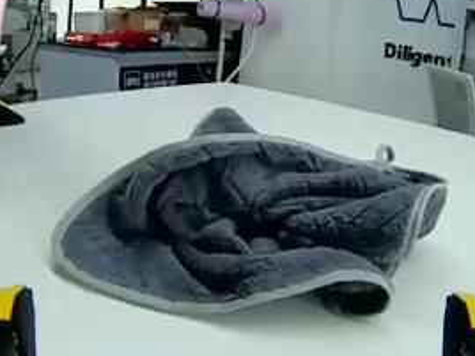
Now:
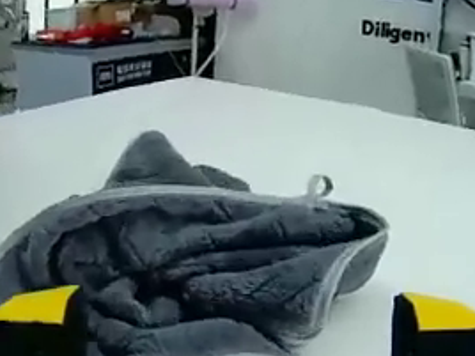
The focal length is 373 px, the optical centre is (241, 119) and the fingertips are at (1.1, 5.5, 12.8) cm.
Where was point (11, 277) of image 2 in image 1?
[100, 221]
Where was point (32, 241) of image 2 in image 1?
[134, 181]
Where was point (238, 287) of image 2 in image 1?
[341, 216]
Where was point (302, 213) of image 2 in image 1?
[374, 173]
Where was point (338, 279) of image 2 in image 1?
[423, 209]
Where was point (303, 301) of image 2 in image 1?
[400, 222]
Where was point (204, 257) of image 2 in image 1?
[302, 198]
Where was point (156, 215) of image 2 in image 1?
[258, 160]
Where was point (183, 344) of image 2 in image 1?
[296, 265]
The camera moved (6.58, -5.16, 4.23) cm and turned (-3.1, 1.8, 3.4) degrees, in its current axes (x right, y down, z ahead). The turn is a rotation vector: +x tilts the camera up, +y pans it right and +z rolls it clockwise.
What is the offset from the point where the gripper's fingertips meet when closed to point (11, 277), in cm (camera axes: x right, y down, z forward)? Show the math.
In image 1: (100, 221)
Lens distortion: too large to triangulate
Depth ≈ 24.0 cm
Right of the camera ≈ -18.5 cm
Down from the camera ≈ 12.8 cm
From the fingertips = (right, down, depth) - fingertips = (-18.5, 12.8, 24.0) - (1.1, 5.5, 12.8) = (-19.6, 7.3, 11.2) cm
Is that point where the fingertips would close? no
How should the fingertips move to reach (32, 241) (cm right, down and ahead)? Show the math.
In image 1: (134, 181)
Lens distortion: too large to triangulate
Depth ≈ 23.5 cm
Right of the camera ≈ -15.4 cm
Down from the camera ≈ 9.1 cm
From the fingertips = (right, down, depth) - fingertips = (-15.4, 9.1, 23.5) - (1.1, 5.5, 12.8) = (-16.5, 3.6, 10.7) cm
Is that point where the fingertips would close? no
